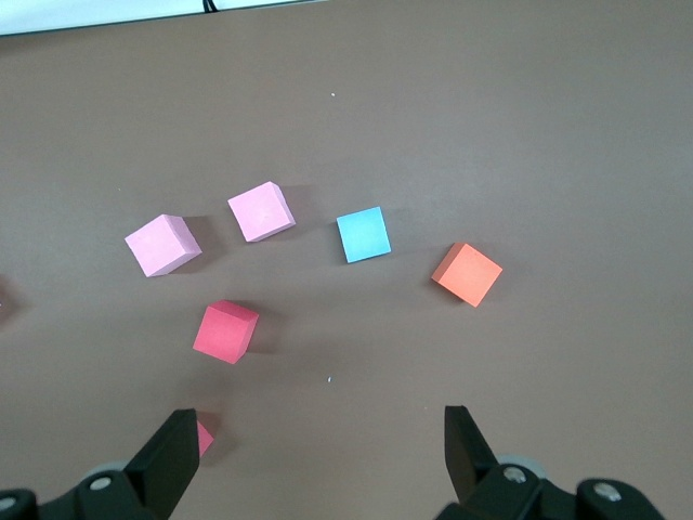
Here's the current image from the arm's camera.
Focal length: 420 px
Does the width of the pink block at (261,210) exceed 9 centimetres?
No.
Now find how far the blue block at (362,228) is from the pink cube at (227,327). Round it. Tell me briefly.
Looks like 22 centimetres.
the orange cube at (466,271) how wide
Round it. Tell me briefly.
Maybe 7 centimetres.
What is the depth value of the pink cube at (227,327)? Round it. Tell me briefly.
55 centimetres.
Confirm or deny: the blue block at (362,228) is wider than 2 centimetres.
Yes.
